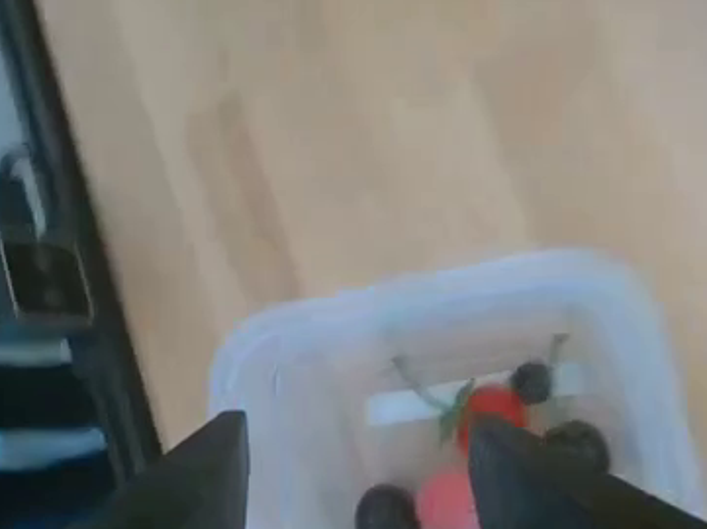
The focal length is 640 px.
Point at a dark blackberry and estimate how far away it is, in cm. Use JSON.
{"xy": [386, 526], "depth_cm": 23.7}
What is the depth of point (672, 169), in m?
0.216
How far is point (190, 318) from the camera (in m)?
0.295
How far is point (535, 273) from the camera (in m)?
0.155
